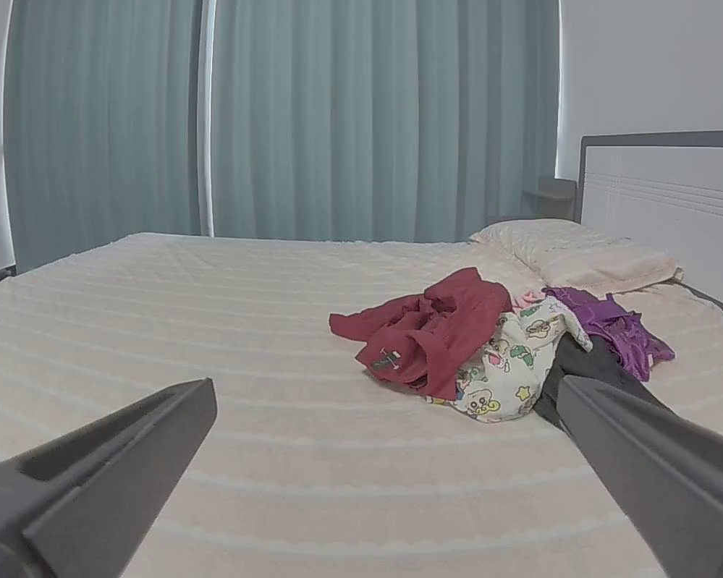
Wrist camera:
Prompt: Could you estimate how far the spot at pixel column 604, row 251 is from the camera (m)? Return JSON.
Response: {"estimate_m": 0.940}

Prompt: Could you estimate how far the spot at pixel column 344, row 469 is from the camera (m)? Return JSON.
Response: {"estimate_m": 0.456}

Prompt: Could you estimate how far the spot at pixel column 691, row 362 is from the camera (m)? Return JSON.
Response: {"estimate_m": 0.575}

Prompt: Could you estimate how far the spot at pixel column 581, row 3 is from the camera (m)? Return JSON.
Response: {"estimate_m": 1.170}

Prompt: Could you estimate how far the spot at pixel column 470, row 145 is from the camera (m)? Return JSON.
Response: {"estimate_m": 1.686}

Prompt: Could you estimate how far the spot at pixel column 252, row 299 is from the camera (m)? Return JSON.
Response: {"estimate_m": 0.956}

